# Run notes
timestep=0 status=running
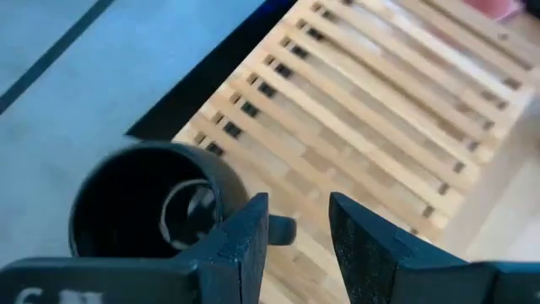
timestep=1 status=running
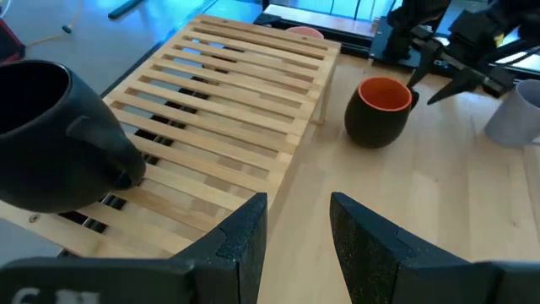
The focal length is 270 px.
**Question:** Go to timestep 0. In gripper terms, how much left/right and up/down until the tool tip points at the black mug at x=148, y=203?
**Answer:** left: 10.0 centimeters and down: 4.5 centimeters

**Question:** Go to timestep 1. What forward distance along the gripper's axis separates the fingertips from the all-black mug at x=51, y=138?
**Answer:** 7.5 centimeters

